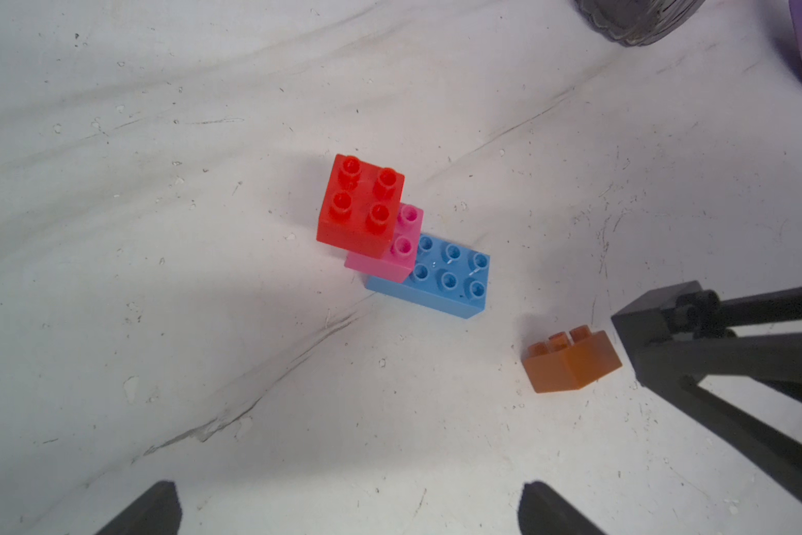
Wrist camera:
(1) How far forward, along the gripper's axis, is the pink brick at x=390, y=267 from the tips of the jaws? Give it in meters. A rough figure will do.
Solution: About 0.09 meters, forward only.
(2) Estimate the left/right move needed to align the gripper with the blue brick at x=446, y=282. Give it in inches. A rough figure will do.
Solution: It comes to 2 inches right.
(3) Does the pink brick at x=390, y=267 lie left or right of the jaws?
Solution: Right for the pink brick at x=390, y=267.
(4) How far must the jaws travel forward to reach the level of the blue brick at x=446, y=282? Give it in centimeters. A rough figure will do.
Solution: The blue brick at x=446, y=282 is 11 centimeters ahead.
